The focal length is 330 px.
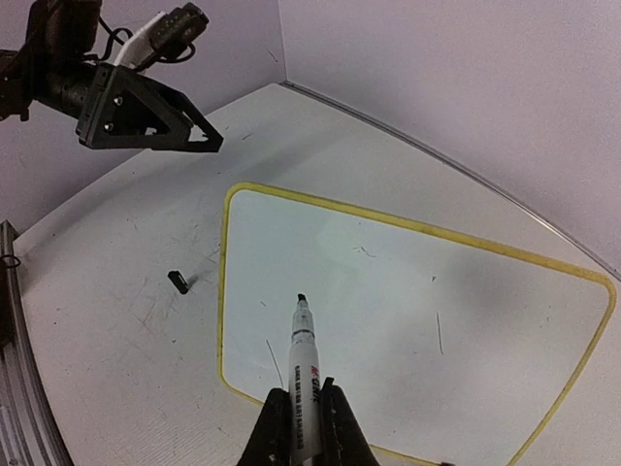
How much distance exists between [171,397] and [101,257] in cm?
26.3

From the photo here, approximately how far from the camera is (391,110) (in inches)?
24.52

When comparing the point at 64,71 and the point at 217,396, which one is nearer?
the point at 64,71

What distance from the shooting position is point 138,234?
1.596 feet

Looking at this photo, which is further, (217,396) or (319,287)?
(217,396)

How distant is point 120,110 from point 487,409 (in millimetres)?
365

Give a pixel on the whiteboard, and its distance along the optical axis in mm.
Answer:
(438, 281), 201 mm

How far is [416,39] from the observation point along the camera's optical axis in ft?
1.567

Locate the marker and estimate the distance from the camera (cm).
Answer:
(303, 359), 10.1 cm

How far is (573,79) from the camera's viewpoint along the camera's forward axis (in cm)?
31.1

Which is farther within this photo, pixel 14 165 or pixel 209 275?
pixel 14 165

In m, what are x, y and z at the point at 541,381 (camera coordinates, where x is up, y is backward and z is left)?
(-0.109, -0.189, -0.177)

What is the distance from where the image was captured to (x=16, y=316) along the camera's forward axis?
0.390m

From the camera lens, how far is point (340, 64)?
65.3cm

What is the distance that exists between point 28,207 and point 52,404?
16.80 inches

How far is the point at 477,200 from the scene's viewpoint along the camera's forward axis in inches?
18.65

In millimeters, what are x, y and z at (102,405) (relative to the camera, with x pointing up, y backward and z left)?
(-204, -315, 240)

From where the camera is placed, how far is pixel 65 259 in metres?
0.464

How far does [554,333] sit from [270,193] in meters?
0.226

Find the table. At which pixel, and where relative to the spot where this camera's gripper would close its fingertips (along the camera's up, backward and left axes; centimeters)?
(116, 341), offset (-8.6, -27.7, 24.2)
